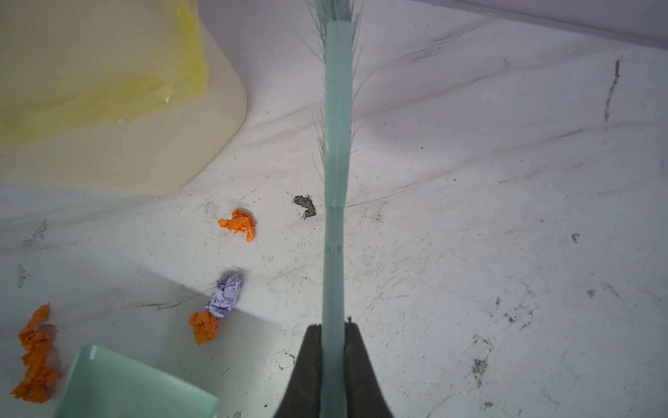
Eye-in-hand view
1. Considering only width, is the orange wad near [202, 328] narrow enough to pass between fingers opened to 64 millimetres? Answer yes or no.
yes
2. If the camera stays put, does the orange wad near [202, 328] need to go right or left to end up horizontally centred?
right
3. Considering only horizontal position, should the lavender wad near [225, 295] be moved right or left to be centred in the frame?
right
